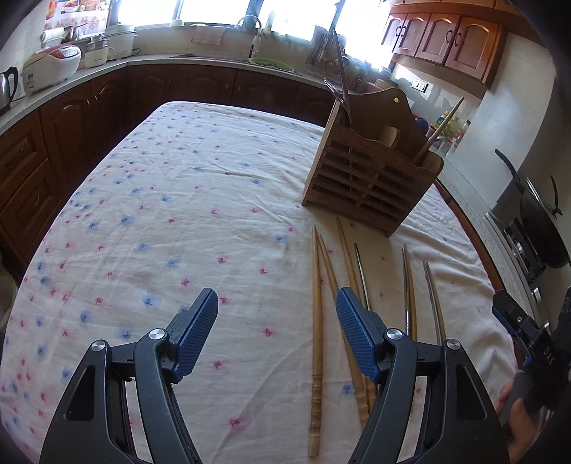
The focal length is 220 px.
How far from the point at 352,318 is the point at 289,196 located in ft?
0.705

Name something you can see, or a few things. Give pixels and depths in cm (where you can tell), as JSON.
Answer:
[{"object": "rice cooker", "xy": [51, 67]}, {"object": "floral tablecloth", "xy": [160, 221], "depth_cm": 20.3}, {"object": "wok", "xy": [538, 221]}, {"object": "slatted wooden utensil holder", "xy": [371, 178], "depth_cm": 23.6}]

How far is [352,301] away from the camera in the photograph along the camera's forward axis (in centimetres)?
10.0

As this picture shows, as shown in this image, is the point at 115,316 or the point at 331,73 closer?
the point at 115,316

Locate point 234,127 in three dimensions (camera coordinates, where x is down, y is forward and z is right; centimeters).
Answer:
(-20.9, 39.3, -7.9)

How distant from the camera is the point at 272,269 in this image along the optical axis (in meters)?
0.204

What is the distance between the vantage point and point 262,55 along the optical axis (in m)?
1.244

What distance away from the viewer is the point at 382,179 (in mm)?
236

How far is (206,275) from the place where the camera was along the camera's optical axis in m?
0.181

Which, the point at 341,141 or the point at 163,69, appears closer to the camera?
the point at 341,141

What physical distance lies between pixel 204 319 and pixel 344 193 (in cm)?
22.1

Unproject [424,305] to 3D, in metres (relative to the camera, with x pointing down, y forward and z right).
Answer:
(0.090, 0.221, 0.189)

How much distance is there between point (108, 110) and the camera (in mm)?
828

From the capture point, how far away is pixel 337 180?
0.817ft

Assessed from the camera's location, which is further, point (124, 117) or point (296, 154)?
point (124, 117)

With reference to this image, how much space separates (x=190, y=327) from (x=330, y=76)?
1748 millimetres

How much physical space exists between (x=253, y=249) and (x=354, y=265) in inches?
4.51

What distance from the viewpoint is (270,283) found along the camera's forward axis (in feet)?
0.634
